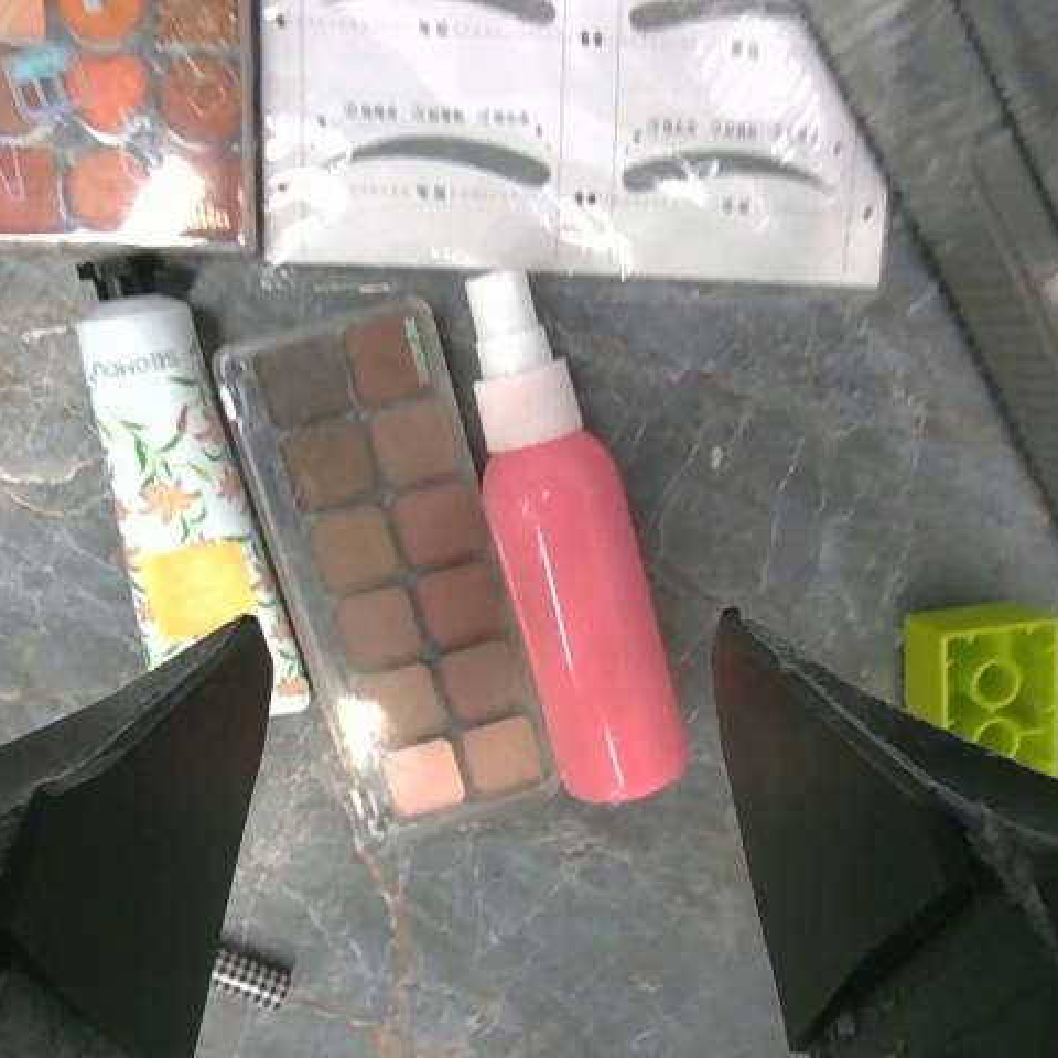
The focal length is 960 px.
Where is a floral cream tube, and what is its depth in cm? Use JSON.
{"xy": [179, 519], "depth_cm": 21.9}
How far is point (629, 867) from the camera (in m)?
0.26
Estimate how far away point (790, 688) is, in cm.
11.1
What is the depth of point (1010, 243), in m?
0.20
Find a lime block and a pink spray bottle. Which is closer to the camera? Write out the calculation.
Lime block: at (981, 679), depth ≈ 24.6 cm
Pink spray bottle: at (574, 596), depth ≈ 21.9 cm
Comparison: 21.9 < 24.6
Answer: pink spray bottle
